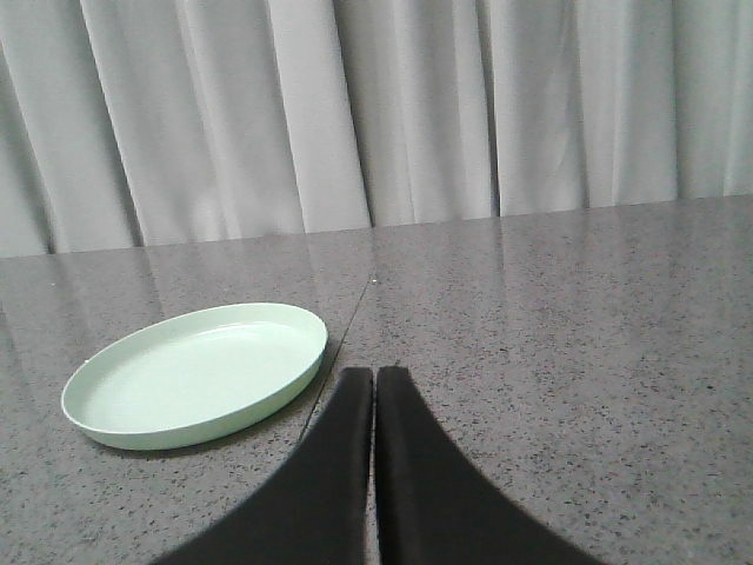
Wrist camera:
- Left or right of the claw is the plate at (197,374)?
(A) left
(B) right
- A
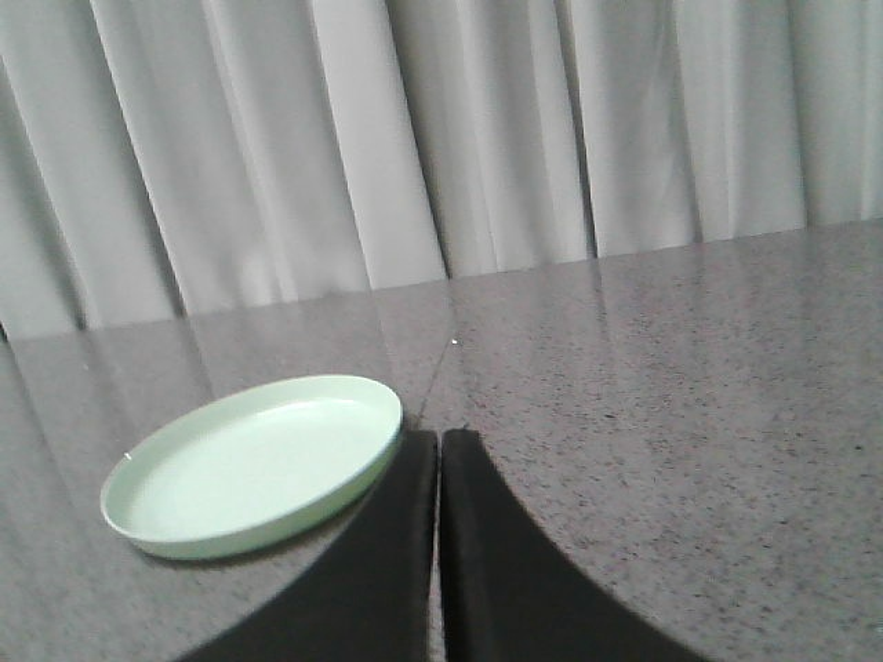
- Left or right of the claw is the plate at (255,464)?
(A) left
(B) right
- A
